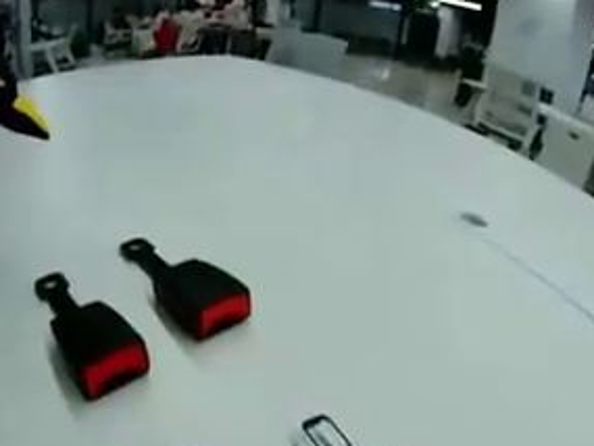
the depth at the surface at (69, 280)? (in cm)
About 36.2 centimetres

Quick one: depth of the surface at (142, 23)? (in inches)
About 186.1 inches

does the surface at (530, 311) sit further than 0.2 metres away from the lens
Yes

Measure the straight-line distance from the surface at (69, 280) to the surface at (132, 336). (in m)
About 0.135 metres

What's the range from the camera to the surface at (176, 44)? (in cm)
About 482.8 centimetres

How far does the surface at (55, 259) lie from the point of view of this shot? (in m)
About 0.390 metres

